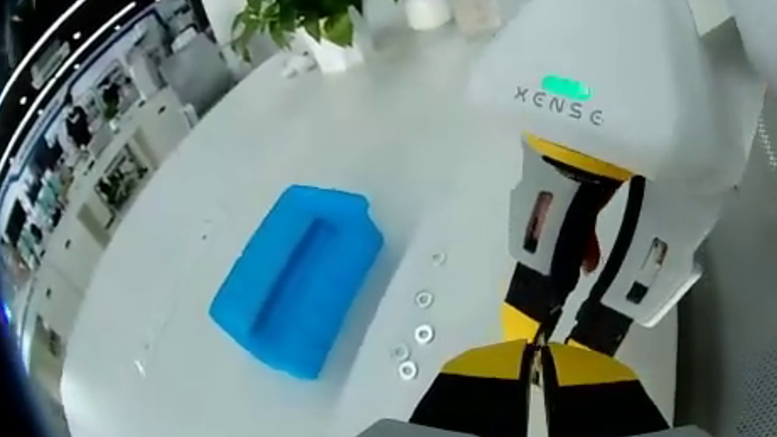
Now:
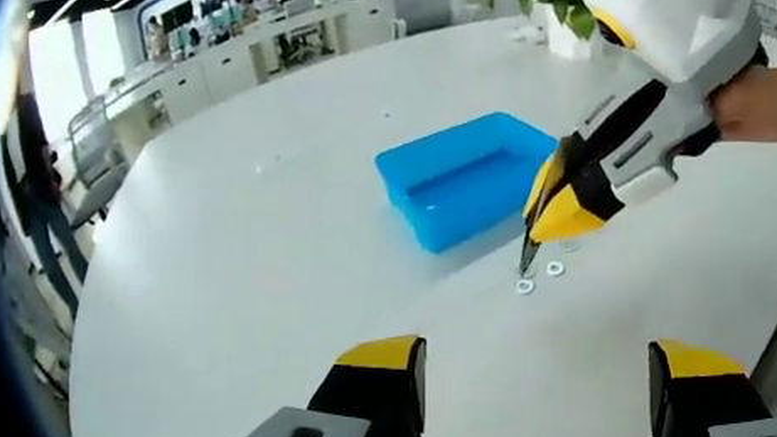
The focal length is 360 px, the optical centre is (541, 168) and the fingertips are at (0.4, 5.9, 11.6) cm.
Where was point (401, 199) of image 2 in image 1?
[255, 343]
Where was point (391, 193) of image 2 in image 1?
[243, 342]
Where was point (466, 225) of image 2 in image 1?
[322, 333]
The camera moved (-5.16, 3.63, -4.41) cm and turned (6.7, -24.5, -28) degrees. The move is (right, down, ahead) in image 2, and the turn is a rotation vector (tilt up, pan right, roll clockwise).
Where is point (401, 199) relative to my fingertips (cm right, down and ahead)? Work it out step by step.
Same point in image 1: (255, 343)
Lens distortion: noticeable, but triangulation still works here
With the camera's turn undone = (255, 343) rotated by (-6.7, 24.5, 28) degrees = (397, 254)
Shift in y = 254 - 199 = 55 px
Pixels from centre = 254 - 168 = 86 px
Depth = (focal length * move down - pixels from centre * move ahead) / shift = (360 * 3.63 - 86 * (-4.41)) / 55 = (1306.8 - (-379.26)) / 55 = 1686.06 / 55 = 30.7 cm
Right of the camera ≈ -12.6 cm
Down from the camera ≈ 2.9 cm
Offset = (right, down, depth) - fingertips = (-12.6, 2.9, 30.7) - (0.4, 5.9, 11.6) = (-13.0, -3.0, 19.1) cm
If I closed now, would that point be between the fingertips? no
